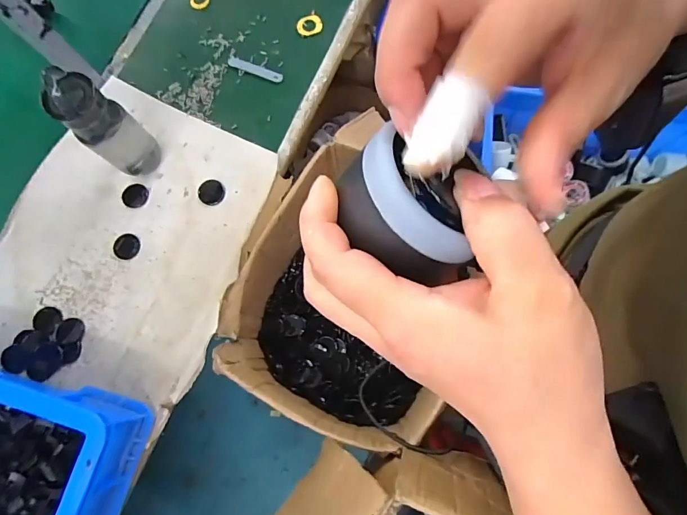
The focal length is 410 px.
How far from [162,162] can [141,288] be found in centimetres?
19.2

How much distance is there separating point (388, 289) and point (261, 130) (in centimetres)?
55.0

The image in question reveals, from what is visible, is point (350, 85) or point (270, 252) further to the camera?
point (350, 85)

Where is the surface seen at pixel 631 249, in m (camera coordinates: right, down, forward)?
(0.149, -0.004, 0.213)

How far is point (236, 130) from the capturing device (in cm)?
62.7

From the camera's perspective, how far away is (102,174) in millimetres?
601

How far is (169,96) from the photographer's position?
2.112 ft

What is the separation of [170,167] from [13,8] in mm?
245

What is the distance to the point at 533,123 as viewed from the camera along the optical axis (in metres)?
0.139

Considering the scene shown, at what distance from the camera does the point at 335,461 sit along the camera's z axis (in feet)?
1.684

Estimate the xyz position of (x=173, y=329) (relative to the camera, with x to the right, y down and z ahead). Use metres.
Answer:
(-0.232, 0.098, 0.559)

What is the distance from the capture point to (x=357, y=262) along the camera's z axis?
138 mm

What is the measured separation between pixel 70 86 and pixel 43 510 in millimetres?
496

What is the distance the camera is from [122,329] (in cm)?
56.0

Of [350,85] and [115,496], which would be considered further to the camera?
[350,85]

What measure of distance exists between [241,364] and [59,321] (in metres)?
0.257

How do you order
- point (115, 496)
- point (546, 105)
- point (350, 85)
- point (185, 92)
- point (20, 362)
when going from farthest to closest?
point (350, 85), point (185, 92), point (20, 362), point (115, 496), point (546, 105)

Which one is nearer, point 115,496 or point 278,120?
point 115,496

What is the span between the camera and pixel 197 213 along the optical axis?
587 millimetres

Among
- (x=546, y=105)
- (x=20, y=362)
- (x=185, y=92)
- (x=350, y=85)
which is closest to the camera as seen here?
(x=546, y=105)

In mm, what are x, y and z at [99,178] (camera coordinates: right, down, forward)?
(-357, -116, 602)

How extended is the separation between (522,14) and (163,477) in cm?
140.7

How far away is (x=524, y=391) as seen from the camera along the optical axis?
4.93 inches
